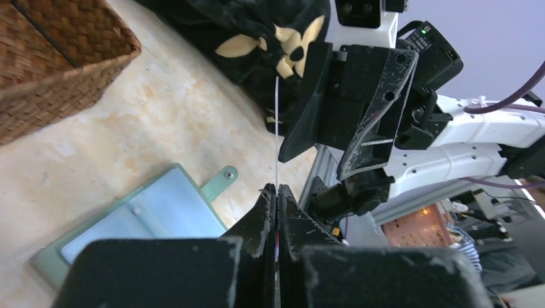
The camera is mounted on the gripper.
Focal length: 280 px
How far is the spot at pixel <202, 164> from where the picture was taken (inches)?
14.0
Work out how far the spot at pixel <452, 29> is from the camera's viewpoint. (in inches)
25.0
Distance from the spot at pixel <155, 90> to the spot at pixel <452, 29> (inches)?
26.1
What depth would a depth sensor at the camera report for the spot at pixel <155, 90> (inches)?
13.8
